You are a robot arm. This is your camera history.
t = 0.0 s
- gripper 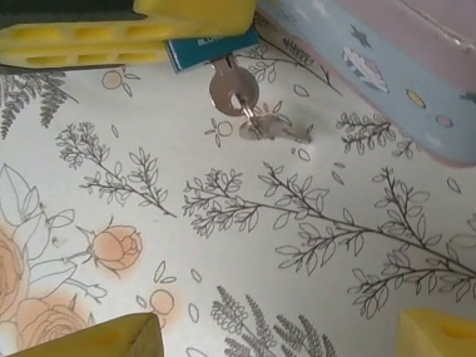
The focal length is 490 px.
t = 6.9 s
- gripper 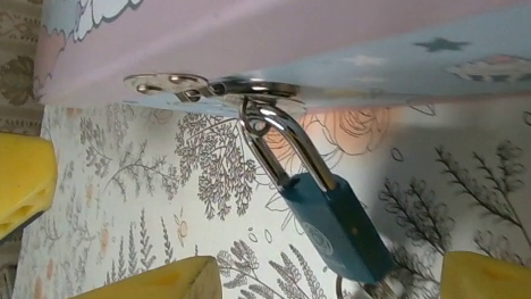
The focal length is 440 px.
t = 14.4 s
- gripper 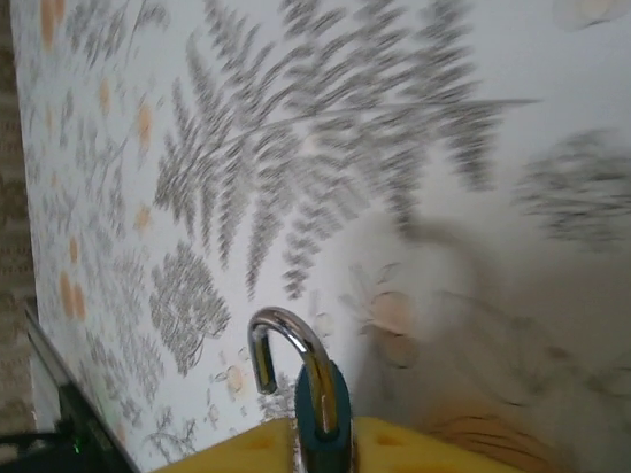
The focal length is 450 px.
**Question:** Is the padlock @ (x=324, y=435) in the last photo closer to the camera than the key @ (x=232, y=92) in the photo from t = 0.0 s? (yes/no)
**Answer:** Yes

